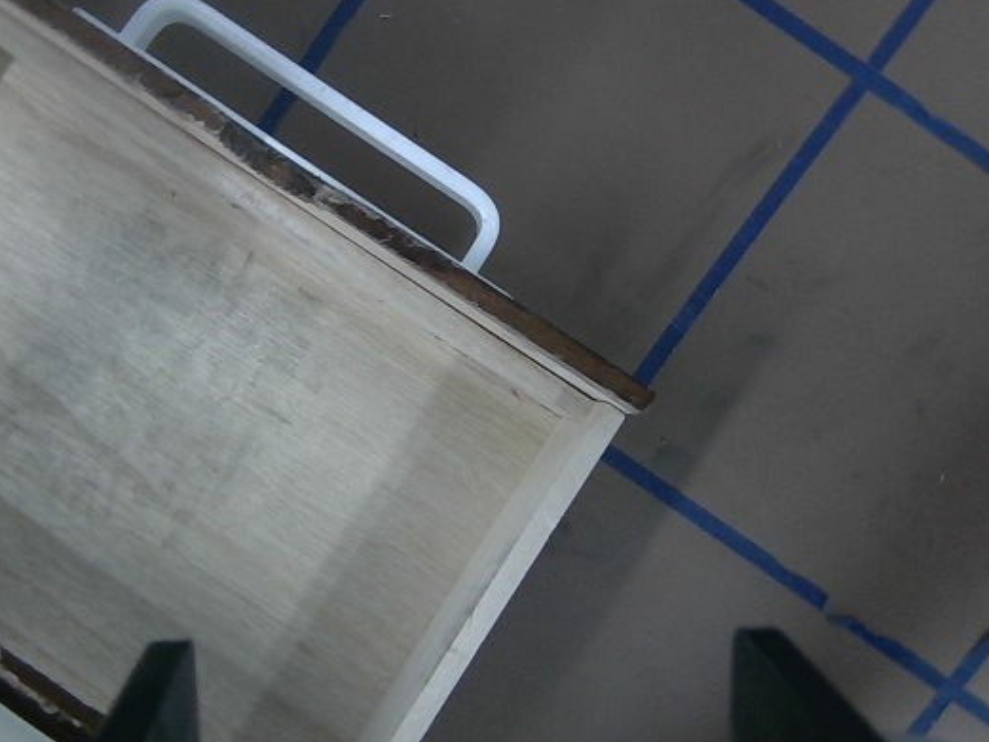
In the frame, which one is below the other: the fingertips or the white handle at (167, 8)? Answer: The fingertips.
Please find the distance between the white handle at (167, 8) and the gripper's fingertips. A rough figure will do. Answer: 28 cm.
